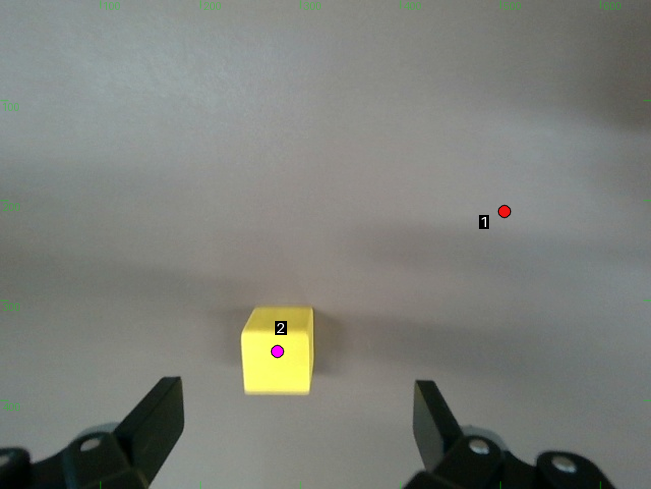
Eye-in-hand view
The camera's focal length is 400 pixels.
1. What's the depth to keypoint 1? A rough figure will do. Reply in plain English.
304 mm or so.
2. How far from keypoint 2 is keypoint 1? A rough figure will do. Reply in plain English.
Around 203 mm, point to point.
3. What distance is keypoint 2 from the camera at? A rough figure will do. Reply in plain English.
About 284 mm.
